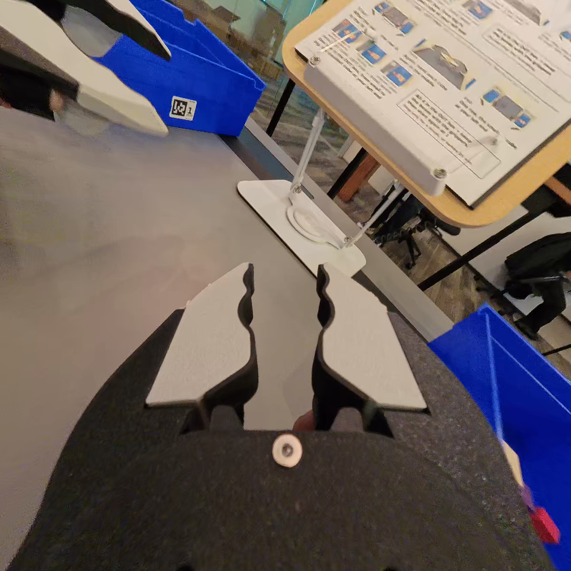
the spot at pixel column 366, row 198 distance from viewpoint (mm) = 3260
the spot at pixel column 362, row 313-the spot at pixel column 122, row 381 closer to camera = spot at pixel column 122, row 381
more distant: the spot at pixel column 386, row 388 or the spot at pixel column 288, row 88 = spot at pixel column 288, row 88
